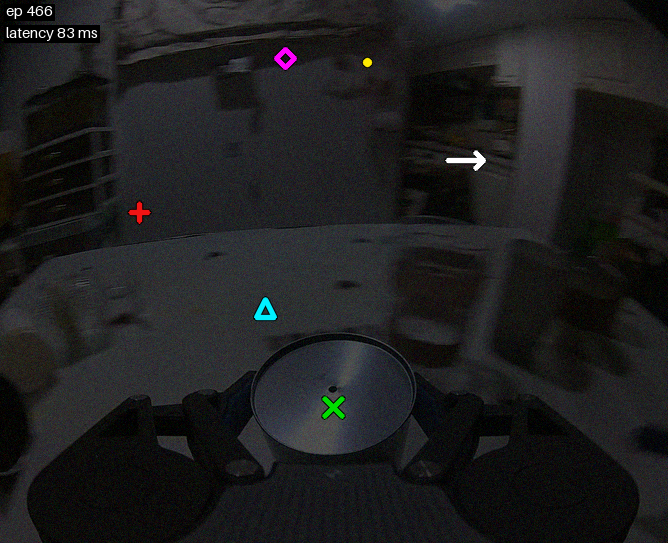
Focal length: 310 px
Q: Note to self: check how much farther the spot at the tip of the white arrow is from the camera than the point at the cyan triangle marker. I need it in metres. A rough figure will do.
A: 1.62
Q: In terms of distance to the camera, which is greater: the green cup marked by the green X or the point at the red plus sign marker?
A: point at the red plus sign marker
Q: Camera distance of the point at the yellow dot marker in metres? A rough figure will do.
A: 0.90
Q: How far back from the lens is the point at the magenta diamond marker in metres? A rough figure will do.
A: 0.84
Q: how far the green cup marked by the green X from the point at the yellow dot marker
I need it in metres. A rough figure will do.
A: 1.24
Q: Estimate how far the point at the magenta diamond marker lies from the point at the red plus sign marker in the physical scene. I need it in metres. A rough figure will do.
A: 0.79
